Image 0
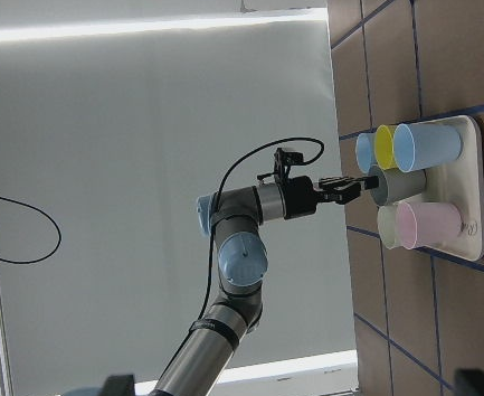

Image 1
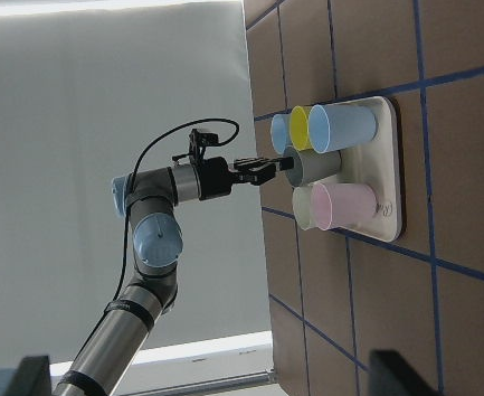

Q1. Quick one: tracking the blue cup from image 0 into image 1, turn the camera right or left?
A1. left

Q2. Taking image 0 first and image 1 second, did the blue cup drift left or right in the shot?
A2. left

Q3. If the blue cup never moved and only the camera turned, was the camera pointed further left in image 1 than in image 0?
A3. no

